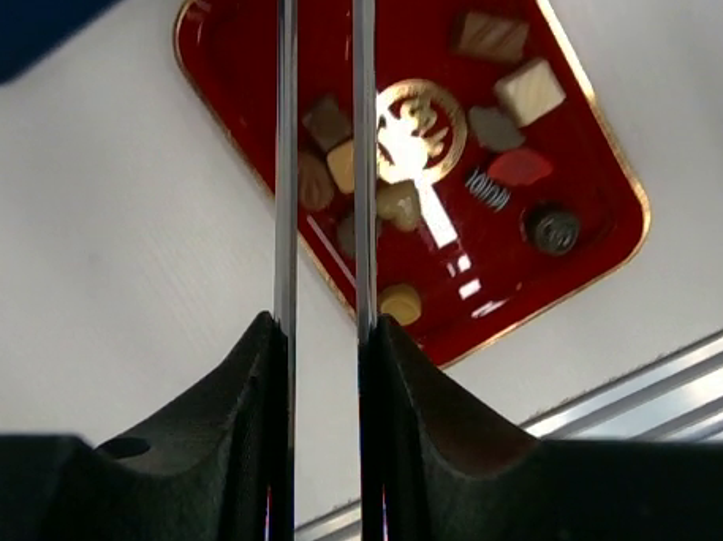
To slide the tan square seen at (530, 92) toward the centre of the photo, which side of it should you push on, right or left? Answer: right
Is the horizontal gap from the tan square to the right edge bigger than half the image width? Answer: no
